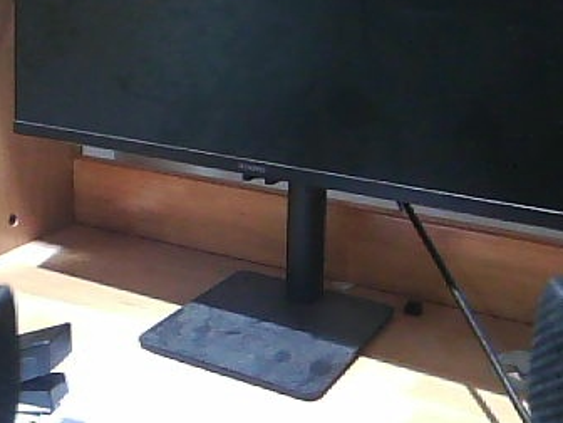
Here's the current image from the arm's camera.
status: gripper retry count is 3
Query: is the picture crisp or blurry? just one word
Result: blurry
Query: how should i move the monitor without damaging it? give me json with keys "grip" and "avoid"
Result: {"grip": "hold the stand firmly and support the frame", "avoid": "pressing on the screen or tugging the cable"}
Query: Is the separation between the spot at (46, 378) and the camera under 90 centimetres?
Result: yes
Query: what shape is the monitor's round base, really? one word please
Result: rectangular
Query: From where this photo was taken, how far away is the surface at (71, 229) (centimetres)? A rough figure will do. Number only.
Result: 99
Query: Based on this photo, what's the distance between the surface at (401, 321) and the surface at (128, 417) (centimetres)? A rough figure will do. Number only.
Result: 28
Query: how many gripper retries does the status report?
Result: 3 retries
